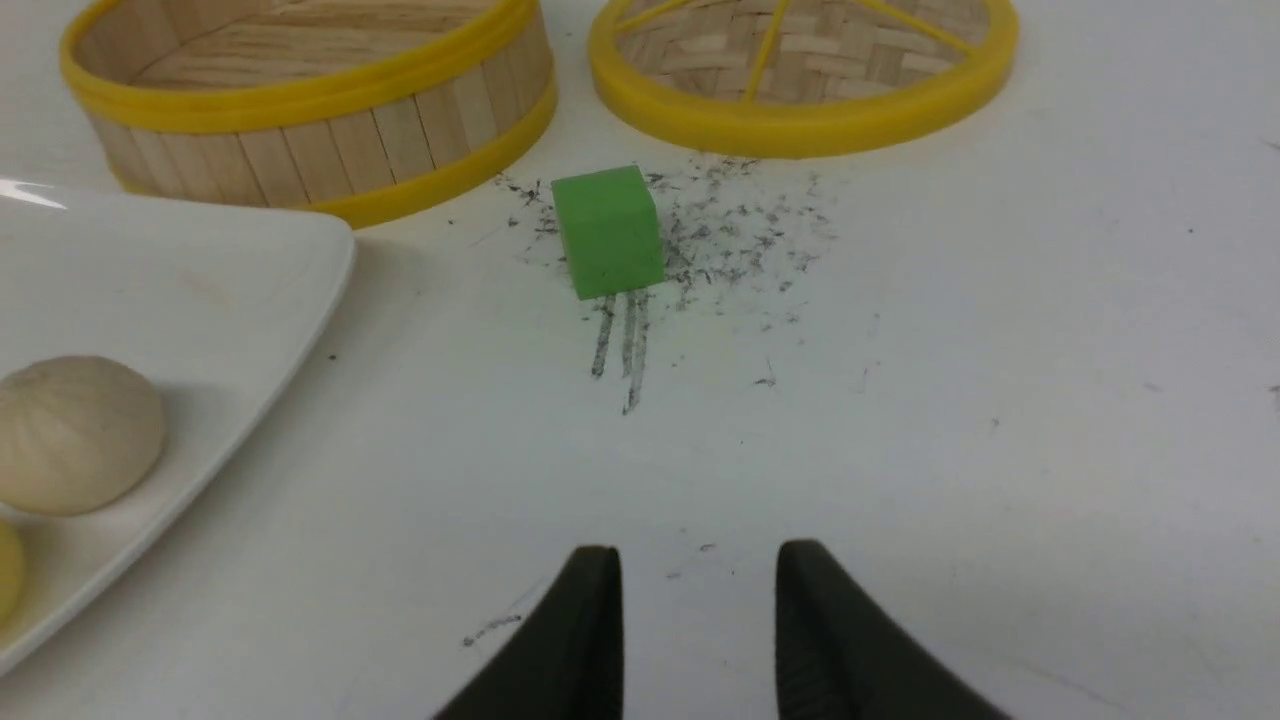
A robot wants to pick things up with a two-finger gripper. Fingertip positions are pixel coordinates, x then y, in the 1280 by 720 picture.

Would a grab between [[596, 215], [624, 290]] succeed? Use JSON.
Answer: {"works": true}

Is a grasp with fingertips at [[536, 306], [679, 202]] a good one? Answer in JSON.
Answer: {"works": true}

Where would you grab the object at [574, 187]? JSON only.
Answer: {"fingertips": [[539, 265], [679, 236]]}

